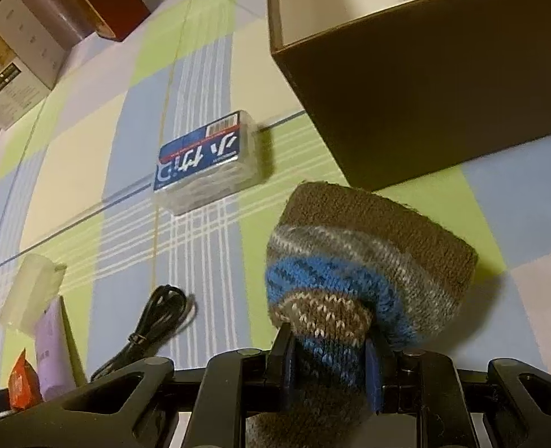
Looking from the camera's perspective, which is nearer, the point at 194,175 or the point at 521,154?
the point at 521,154

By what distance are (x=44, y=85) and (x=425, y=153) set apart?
0.623 meters

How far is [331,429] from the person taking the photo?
0.113 metres

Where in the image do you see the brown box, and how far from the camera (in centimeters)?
(489, 90), 18.3 centimeters

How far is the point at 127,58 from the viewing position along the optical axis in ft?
1.706

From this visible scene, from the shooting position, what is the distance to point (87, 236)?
1.193 ft

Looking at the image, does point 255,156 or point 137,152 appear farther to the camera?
point 137,152

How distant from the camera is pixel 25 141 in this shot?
559mm

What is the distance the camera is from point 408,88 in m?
0.182

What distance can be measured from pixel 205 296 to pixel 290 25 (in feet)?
0.564

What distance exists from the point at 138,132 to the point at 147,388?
367mm

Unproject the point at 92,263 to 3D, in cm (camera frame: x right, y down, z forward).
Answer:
(-15.9, 3.3, 34.2)

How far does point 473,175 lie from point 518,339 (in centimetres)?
10.0

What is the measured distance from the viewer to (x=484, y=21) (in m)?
0.149

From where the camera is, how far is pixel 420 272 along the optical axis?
0.126 m

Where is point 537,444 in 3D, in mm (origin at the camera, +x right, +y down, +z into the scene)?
(40, 35, 51)

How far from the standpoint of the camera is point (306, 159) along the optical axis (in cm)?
28.9

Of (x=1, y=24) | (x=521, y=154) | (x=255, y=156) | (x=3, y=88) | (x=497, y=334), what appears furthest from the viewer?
(x=3, y=88)

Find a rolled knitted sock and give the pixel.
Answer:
[365, 271]
